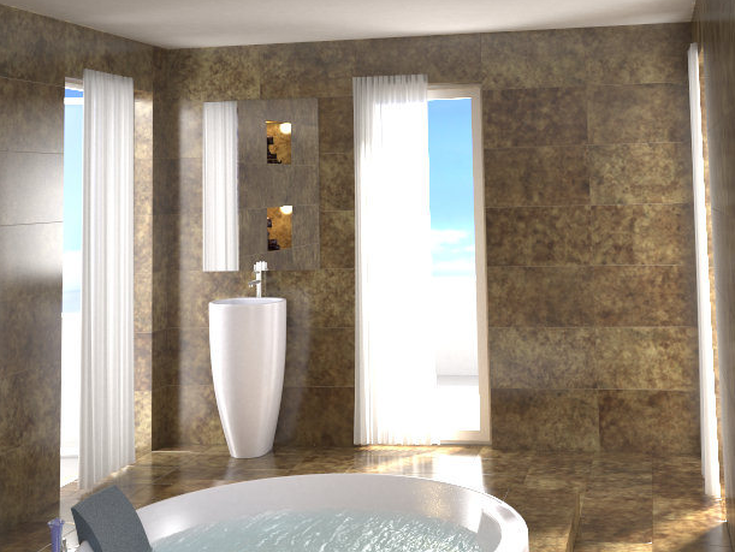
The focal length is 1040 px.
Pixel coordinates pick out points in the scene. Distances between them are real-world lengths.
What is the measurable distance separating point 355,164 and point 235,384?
4.81 feet

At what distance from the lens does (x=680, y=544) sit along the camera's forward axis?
4667mm

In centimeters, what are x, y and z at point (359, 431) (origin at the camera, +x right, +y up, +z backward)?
(-4, -91, -657)

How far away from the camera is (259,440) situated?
21.2 ft

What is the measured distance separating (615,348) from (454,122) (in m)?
16.1

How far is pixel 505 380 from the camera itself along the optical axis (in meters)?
6.36

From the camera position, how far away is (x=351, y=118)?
648cm

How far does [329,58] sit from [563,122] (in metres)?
1.54

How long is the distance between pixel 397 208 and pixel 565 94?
125 cm

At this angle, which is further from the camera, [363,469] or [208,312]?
[208,312]

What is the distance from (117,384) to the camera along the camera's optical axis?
245 inches

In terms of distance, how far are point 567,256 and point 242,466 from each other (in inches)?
87.5

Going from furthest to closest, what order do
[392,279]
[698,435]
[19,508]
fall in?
[392,279] > [698,435] > [19,508]

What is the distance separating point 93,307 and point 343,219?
1546mm

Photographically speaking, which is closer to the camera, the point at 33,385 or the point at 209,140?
the point at 33,385

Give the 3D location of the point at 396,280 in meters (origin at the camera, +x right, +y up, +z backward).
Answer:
(0.18, -0.02, -6.46)

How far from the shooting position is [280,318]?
6.43 m

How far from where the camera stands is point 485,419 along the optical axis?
21.4ft

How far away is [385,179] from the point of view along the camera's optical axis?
253 inches

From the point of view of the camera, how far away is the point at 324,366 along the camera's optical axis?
666cm

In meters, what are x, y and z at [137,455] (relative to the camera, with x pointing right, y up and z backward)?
(-1.36, -1.04, -6.70)

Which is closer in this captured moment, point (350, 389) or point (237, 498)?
point (237, 498)

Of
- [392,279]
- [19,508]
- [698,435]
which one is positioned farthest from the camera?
[392,279]
